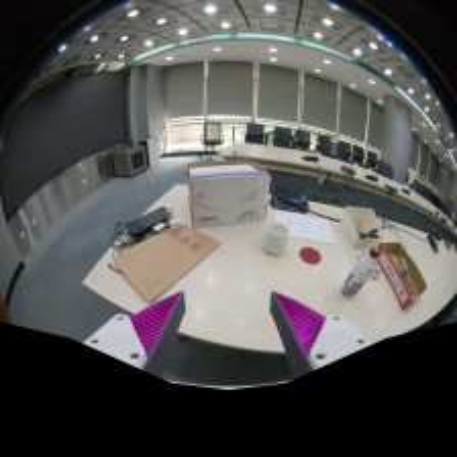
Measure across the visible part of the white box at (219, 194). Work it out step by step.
True size ≈ 31.6 cm
Opposite edges: (188, 194), (268, 194)
Apparent size = 268 − 188 = 80 px
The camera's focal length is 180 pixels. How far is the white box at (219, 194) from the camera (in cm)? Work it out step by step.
Depth = focal length × true size / apparent size = 180 × 31.6 / 80 = 71.1 cm
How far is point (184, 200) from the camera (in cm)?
93.2
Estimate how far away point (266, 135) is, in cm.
444.3
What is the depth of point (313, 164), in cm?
181.6
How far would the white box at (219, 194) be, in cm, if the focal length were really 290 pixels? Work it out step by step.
Depth = focal length × true size / apparent size = 290 × 31.6 / 80 = 114.5 cm
